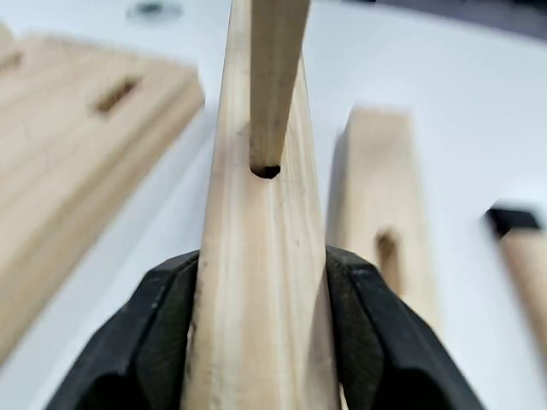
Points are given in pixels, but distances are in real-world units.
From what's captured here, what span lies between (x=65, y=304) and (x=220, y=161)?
0.095 m

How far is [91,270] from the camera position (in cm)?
12.4

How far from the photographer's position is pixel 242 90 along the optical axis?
0.395 feet

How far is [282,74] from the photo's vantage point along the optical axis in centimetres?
6.0

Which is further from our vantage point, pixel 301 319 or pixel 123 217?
pixel 123 217

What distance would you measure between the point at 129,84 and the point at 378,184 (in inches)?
6.38

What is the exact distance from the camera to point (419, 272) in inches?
4.34

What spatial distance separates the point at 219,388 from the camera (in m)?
0.065

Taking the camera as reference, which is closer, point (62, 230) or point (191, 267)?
point (191, 267)

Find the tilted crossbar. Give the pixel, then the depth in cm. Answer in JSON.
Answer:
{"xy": [275, 68], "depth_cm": 5.9}

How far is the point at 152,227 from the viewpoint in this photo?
13.9cm

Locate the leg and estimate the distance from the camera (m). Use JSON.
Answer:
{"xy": [261, 213], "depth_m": 0.088}

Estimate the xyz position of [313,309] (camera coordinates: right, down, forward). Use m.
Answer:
(0.012, 0.025, 0.075)

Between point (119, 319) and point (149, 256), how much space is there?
3.01 inches

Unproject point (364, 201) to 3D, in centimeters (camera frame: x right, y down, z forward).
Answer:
(4.6, -1.1, 12.9)

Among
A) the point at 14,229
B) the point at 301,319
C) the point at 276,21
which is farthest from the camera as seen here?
the point at 14,229

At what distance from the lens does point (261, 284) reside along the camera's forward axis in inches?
3.04

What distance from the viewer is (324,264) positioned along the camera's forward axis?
8.3 centimetres
